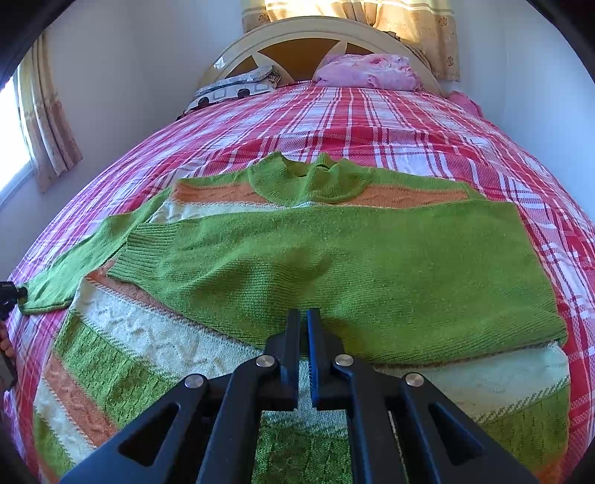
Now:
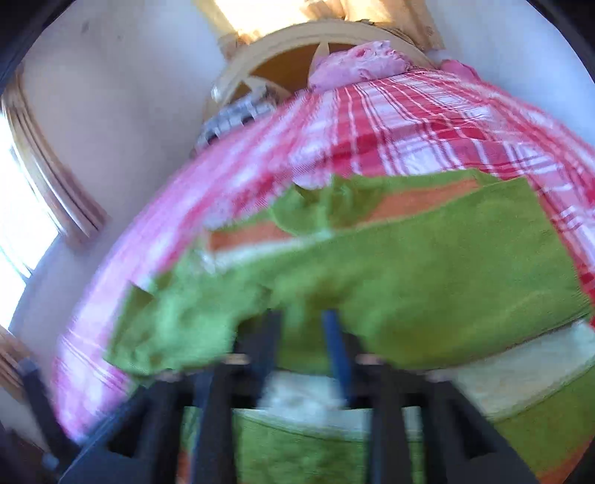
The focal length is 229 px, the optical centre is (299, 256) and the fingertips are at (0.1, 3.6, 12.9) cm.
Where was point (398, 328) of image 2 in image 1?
[374, 314]
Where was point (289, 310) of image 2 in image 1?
[253, 273]
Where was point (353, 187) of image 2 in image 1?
[341, 169]
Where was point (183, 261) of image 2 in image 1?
[144, 207]
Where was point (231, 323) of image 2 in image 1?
[186, 273]
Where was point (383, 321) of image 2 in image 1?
[358, 304]
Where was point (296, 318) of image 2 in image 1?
[261, 282]
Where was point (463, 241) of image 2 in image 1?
[448, 245]
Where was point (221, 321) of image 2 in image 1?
[172, 271]
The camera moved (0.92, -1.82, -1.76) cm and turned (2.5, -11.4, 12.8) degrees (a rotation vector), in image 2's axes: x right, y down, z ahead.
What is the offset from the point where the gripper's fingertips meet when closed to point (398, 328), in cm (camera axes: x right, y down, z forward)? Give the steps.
Same point in image 1: (374, 314)
Lens distortion: too large to triangulate
Estimated depth ≈ 11.6 cm
Right of the camera ≈ 5.5 cm
Down from the camera ≈ 4.0 cm
From the fingertips = (right, down, depth) - fingertips = (5.5, 4.0, 11.6) - (0.1, 3.6, 12.9) = (5.4, 0.4, -1.3) cm
Would the fingertips close on that exact spot? no
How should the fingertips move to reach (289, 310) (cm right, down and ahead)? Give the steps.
Same point in image 1: (253, 273)
Lens distortion: small
Without the rotation = (253, 273) rotated by (-2.5, 11.4, -12.8) degrees = (305, 287)
Disparity in y = 287 - 310 = -23 px
Pixels from centre = 287 - 256 = 31 px
Depth = (focal length * move down - pixels from centre * move ahead) / disparity = (229 * (-1.82) - 31 * (-1.76)) / (-23) = (-416.78 - (-54.56)) / (-23) = -362.22 / (-23) = 15.7 cm
Right of the camera = (x - centre x) * depth / focal length = (289 - 299) * 15.7 / 229 = -0.7 cm
Down from the camera = (y - centre y) * depth / focal length = (310 - 256) * 15.7 / 229 = 3.7 cm
From the fingertips = (right, down, depth) - fingertips = (-0.7, 3.7, 15.7) - (0.1, 3.6, 12.9) = (-0.8, 0.1, 2.8) cm
Would the fingertips close on that exact spot? no
